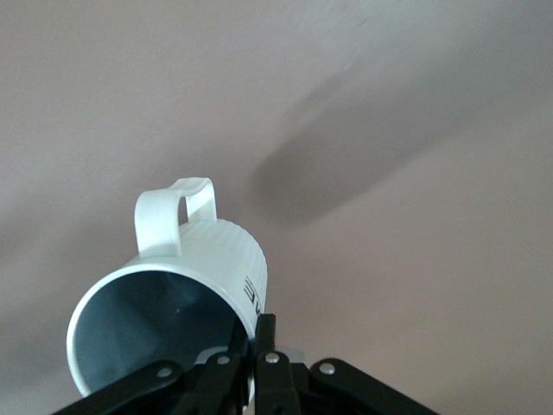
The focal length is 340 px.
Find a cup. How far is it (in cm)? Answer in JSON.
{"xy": [169, 306], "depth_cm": 19.9}
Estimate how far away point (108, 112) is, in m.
0.308
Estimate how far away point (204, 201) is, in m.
0.194
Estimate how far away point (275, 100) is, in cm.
30.0
